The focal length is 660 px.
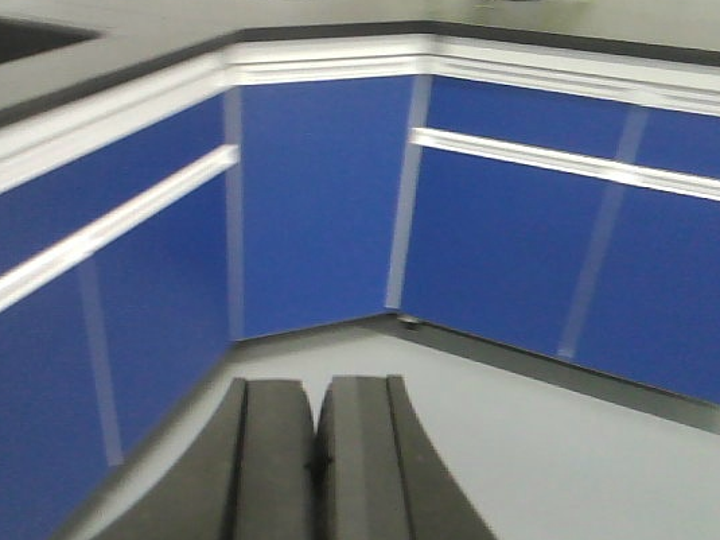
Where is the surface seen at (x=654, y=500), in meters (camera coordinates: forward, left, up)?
(1.268, -0.537, -0.421)

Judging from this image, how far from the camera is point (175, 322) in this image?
1158 mm

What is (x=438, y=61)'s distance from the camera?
4.181ft

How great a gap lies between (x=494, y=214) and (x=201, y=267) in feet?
2.01

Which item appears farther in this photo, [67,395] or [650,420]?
[650,420]

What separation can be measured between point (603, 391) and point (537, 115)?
657mm

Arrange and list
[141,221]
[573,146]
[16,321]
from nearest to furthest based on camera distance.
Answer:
[16,321]
[141,221]
[573,146]

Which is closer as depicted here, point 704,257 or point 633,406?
point 704,257

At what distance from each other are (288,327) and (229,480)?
1439 millimetres

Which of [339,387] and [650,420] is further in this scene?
[650,420]

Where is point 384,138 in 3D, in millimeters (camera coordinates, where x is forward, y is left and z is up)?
(1346, -48, 268)

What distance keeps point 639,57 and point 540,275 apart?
46.7 cm

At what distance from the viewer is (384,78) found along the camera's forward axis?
127.2 centimetres

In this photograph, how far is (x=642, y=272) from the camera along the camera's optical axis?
133.4 centimetres

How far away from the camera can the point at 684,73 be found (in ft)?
3.74

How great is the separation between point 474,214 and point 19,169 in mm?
924

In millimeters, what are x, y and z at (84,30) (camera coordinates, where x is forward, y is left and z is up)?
(1014, 435, 378)

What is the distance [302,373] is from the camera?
4.903 ft

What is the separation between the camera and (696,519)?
123.5 centimetres

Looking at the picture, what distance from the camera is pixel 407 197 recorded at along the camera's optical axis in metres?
1.44

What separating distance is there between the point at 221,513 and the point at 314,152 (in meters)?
1.25

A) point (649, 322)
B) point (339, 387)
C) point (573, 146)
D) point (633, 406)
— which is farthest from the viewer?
point (633, 406)

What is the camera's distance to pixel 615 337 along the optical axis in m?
1.42
